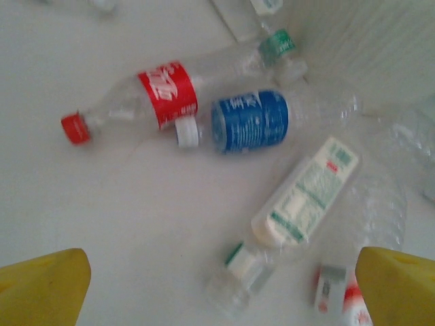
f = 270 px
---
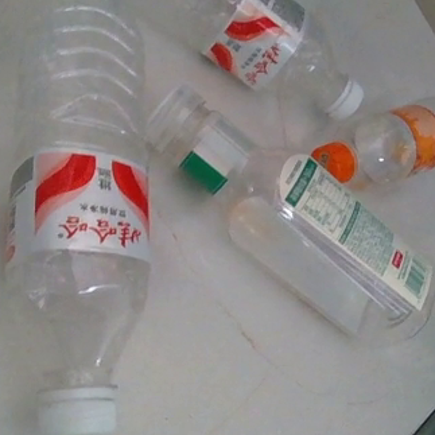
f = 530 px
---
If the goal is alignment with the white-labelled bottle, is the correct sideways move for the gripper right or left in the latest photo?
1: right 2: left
2
